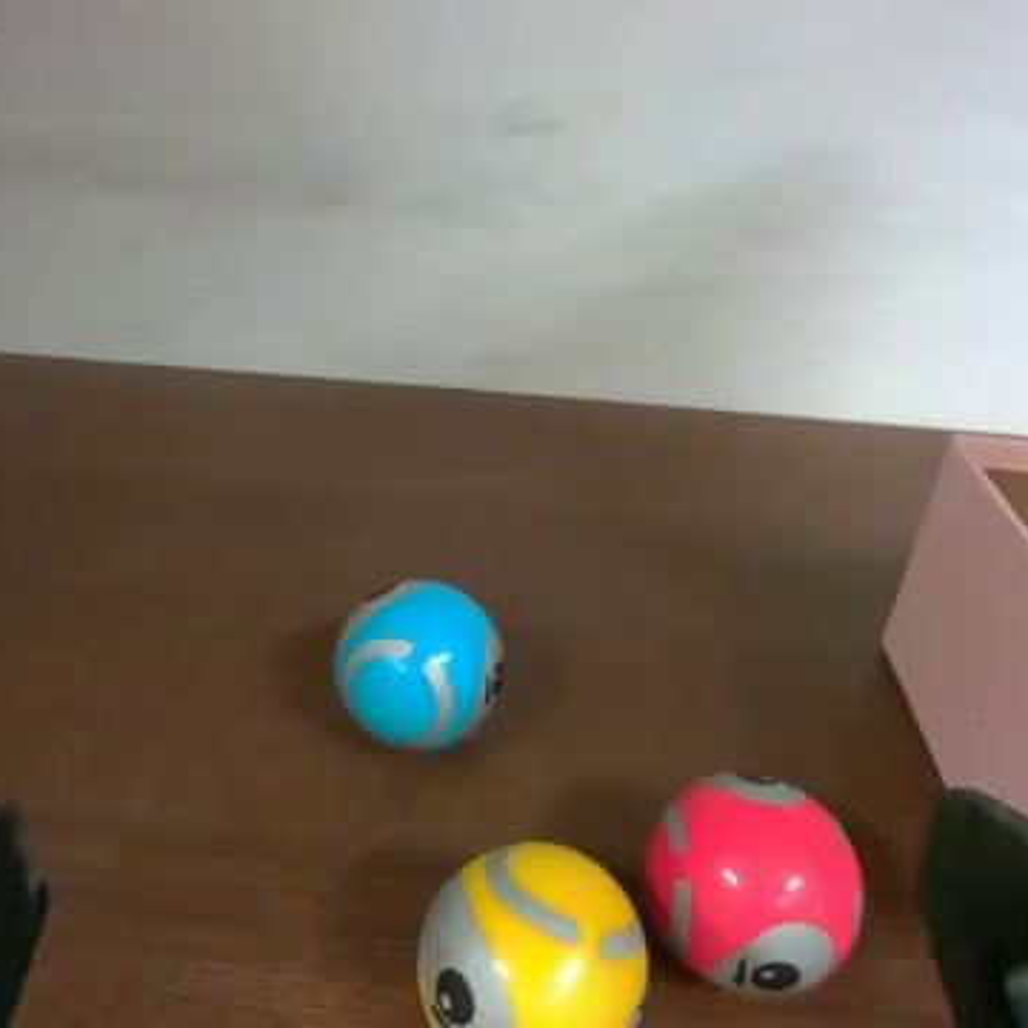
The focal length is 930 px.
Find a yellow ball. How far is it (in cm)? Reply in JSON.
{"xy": [532, 943], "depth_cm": 22.1}
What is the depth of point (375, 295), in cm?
61.9
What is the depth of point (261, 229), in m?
0.606
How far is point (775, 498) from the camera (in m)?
0.527
